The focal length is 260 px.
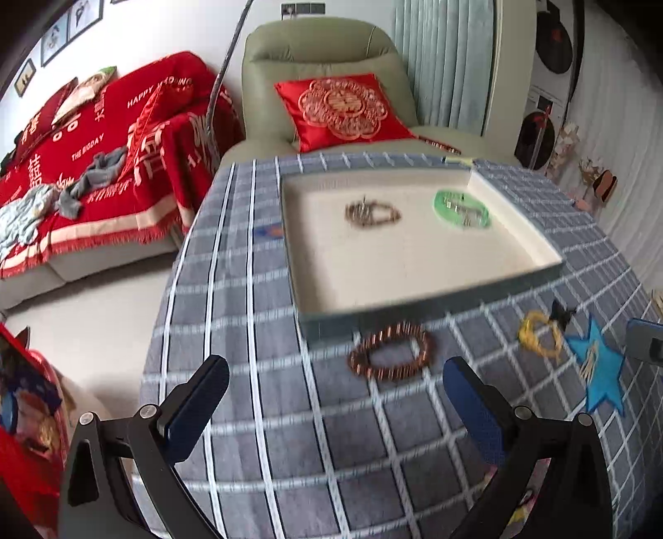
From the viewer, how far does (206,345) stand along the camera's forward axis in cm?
17.9

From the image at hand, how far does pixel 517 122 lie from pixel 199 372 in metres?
1.451

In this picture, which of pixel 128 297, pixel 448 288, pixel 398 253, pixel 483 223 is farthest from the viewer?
pixel 128 297

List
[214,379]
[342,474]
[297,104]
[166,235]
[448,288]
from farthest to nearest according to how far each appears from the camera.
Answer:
[166,235], [297,104], [448,288], [342,474], [214,379]

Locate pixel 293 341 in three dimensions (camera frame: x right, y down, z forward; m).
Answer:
(-0.030, 0.043, 0.183)

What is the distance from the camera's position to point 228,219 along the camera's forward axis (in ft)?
0.942

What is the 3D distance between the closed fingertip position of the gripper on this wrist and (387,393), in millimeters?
57

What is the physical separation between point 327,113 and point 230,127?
25.36 inches

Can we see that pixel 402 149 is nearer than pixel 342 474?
No

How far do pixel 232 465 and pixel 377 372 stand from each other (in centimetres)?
11.5

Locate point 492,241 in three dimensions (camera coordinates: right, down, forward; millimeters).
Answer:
(186, -50, 257)

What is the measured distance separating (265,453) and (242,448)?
16 millimetres

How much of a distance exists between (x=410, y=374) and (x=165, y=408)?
0.146 metres

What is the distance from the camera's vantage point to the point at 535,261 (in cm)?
23.9

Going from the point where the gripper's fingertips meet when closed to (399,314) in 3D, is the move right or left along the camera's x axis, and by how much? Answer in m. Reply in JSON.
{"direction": "right", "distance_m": 0.046}

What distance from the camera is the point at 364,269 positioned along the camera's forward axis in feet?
0.736

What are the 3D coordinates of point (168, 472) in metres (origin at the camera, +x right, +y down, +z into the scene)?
(-0.040, 0.046, 0.039)

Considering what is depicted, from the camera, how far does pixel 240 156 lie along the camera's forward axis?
559 mm

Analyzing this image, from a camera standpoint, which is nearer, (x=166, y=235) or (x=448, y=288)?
(x=448, y=288)

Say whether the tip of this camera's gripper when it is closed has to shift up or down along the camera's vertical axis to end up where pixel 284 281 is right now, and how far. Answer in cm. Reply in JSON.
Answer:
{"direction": "up", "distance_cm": 3.6}

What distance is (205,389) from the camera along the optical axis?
0.269ft

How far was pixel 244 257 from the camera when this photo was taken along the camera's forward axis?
0.244 m

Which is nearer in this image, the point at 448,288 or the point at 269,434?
the point at 269,434

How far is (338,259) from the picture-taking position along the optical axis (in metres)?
0.232

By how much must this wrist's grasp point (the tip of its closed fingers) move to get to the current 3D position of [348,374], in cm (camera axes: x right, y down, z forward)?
(1.0, 2.7, 3.5)

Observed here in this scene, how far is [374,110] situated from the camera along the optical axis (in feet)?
2.432

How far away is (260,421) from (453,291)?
15.8cm
